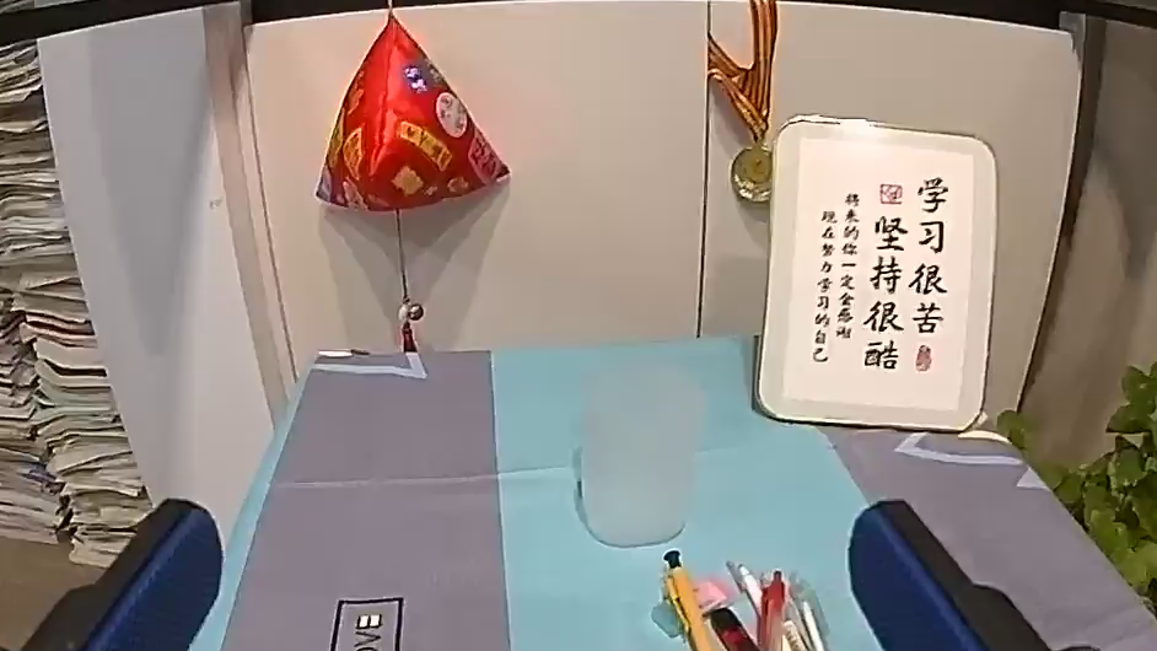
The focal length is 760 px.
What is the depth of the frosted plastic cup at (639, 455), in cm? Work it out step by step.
True span: about 6.9 cm
Opposite edges: (579, 448), (694, 463)
Span in the image = sqrt((694 - 579)^2 + (463 - 448)^2) = 116 px
Distance from the camera = focal length * true span / span in the image = 760 * 6.9 / 116 = 45.2 cm
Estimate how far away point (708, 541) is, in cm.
45.4
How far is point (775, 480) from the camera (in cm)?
50.5
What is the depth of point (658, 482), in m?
0.43
